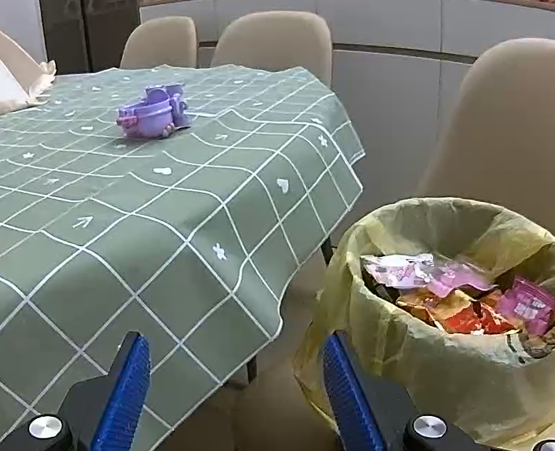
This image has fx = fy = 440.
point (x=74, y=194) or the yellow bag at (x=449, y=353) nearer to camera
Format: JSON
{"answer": "yellow bag at (x=449, y=353)"}
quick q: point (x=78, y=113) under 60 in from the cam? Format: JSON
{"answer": true}
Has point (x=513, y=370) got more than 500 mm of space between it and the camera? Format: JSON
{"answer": false}
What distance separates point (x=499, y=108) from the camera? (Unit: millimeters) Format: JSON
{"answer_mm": 573}
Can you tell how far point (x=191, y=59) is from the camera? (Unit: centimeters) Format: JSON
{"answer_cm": 139.5}
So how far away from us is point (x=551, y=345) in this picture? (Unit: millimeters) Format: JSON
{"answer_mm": 245}
